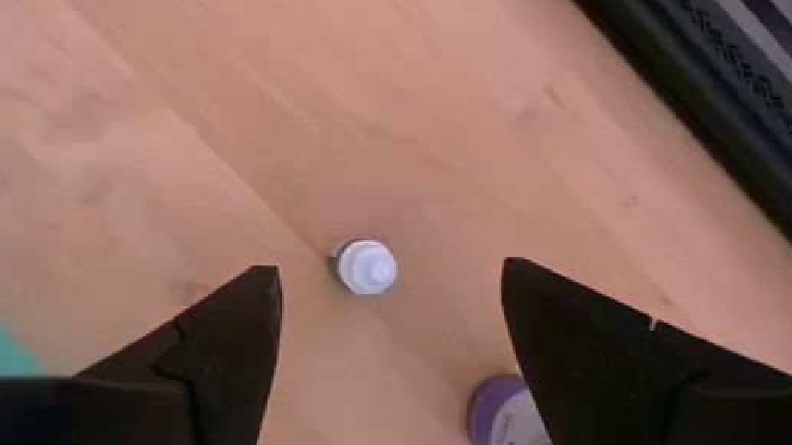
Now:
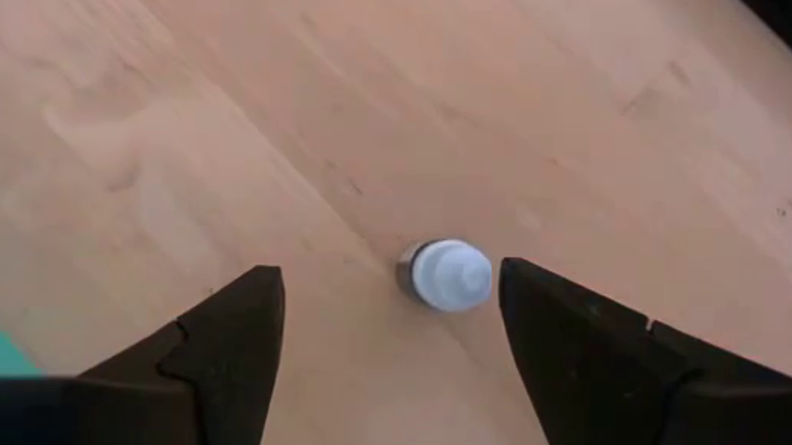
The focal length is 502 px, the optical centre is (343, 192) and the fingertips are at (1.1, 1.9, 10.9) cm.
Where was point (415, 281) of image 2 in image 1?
[339, 271]
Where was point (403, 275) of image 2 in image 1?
[333, 268]
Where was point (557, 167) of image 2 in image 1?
[457, 174]
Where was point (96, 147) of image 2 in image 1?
[68, 166]
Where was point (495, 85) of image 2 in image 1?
[408, 106]
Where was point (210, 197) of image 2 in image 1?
[171, 206]
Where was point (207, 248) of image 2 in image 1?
[171, 249]
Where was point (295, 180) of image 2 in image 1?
[243, 190]
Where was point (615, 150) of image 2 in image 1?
[503, 158]
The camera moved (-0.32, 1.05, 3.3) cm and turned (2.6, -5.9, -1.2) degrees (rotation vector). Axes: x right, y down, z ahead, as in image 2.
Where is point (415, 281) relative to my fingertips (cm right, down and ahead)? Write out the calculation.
Same point in image 1: (339, 271)
Lens distortion: small
With the camera's turn undone = (339, 271) rotated by (-2.6, 5.9, 1.2) degrees = (389, 295)
Parallax in x = 389 − 415 = -26 px
Pixels from centre = 389 − 343 = 46 px
Depth = (focal length × move right − pixels from centre × move ahead) / parallax = (502 × (-0.32) − 46 × 3.3) / (-26) = (-160.64 − 151.8) / (-26) = -312.44 / (-26) = 12.0 cm
Right of the camera = (x − centre x) × depth / focal length = (415 − 343) × 12.0 / 502 = 1.7 cm
Down from the camera = (y − centre y) × depth / focal length = (281 − 192) × 12.0 / 502 = 2.1 cm
From the fingertips = (right, down, depth) − fingertips = (1.7, 2.1, 12.0) − (1.1, 1.9, 10.9) = (0.6, 0.2, 1.1) cm
If I closed now, would that point be between the fingertips? maybe
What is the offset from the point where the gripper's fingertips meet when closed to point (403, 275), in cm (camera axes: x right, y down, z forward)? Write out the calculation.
Same point in image 1: (333, 268)
Lens distortion: small
With the camera's turn undone = (333, 268) rotated by (-2.6, 5.9, 1.2) degrees = (383, 292)
Parallax in x = 383 − 403 = -20 px
Pixels from centre = 383 − 343 = 40 px
Depth = (focal length × move right − pixels from centre × move ahead) / parallax = (502 × (-0.32) − 40 × 3.3) / (-20) = (-160.64 − 132) / (-20) = -292.64 / (-20) = 14.6 cm
Right of the camera = (x − centre x) × depth / focal length = (403 − 343) × 14.6 / 502 = 1.7 cm
Down from the camera = (y − centre y) × depth / focal length = (275 − 192) × 14.6 / 502 = 2.4 cm
From the fingertips = (right, down, depth) − fingertips = (1.7, 2.4, 14.6) − (1.1, 1.9, 10.9) = (0.6, 0.5, 3.7) cm
If I closed now, would that point be between the fingertips? no
